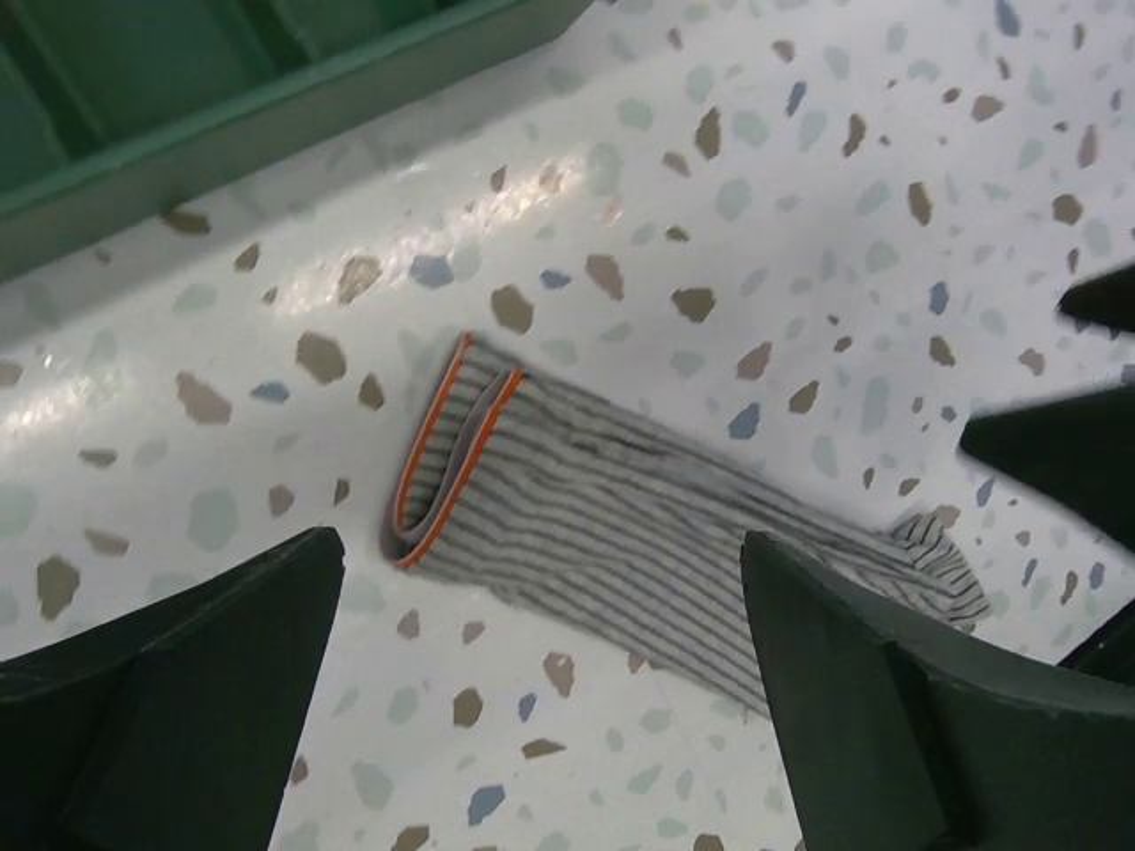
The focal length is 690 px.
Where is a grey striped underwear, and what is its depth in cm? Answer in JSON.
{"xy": [541, 495], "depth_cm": 27.2}
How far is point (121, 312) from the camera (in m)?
0.219
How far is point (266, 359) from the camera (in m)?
0.234
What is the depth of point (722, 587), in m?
0.304
